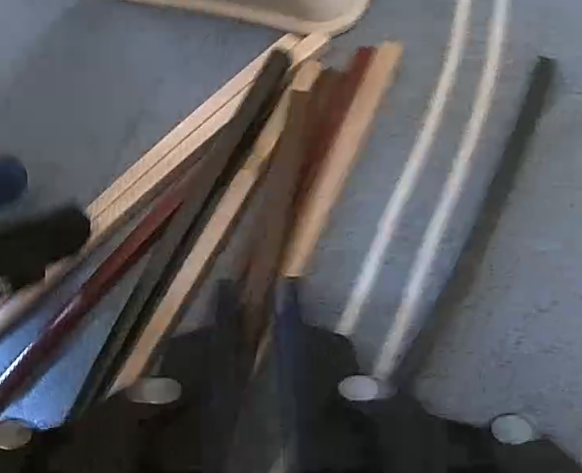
**If I'm looking through this camera, how far away is the point at x=232, y=298 (cm)? Format: JSON**
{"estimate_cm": 11.1}

**Quick one: depth of the point at x=380, y=336 (cm)? Format: JSON**
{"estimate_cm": 13.0}

**Distance, the point at x=382, y=283 to the point at x=439, y=92 (cm)? Format: JSON**
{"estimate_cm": 6.4}

**Next, the distance between the point at x=491, y=314 and the point at x=395, y=170. Answer in cm. Format: JSON**
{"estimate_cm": 5.1}

**What's the distance to the point at x=491, y=314 from the camera position (cm)? Format: JSON**
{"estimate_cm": 12.5}

**Checking: how far is the point at x=380, y=336 from the point at x=232, y=298 (cm)? Format: JSON**
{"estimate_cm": 4.4}

**What depth would a depth sensor at the camera report for the point at x=395, y=170 (cm)? Format: JSON**
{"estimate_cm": 14.4}

**What distance is the point at x=439, y=92 from the camera at (cm)? Format: JSON**
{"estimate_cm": 14.9}

